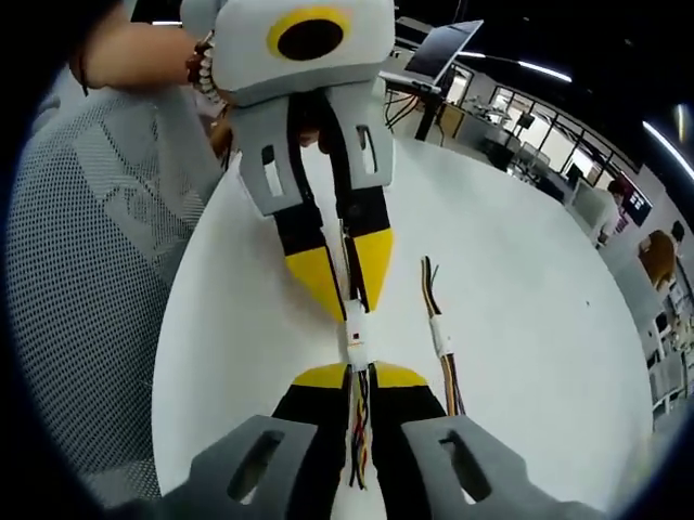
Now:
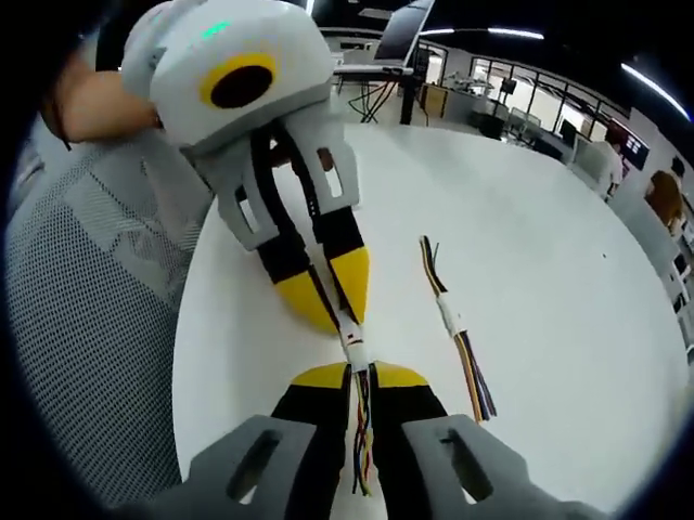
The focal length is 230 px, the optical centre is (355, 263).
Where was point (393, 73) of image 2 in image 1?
[421, 88]
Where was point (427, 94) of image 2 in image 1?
[444, 113]
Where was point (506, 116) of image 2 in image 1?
[517, 149]
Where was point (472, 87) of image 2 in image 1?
[489, 114]
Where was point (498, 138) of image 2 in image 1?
[504, 168]
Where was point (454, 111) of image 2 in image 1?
[467, 134]
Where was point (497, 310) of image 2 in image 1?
[483, 336]
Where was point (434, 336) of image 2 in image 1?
[423, 352]
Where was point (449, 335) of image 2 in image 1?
[437, 355]
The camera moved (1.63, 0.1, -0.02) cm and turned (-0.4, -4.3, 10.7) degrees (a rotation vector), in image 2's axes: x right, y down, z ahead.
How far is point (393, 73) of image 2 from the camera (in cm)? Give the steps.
Match in image 1: (421, 88)
Lens distortion: too large to triangulate
Depth ≈ 37.2 cm
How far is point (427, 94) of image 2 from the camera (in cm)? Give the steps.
Match in image 1: (444, 113)
Lens distortion: too large to triangulate
Depth ≈ 356.1 cm
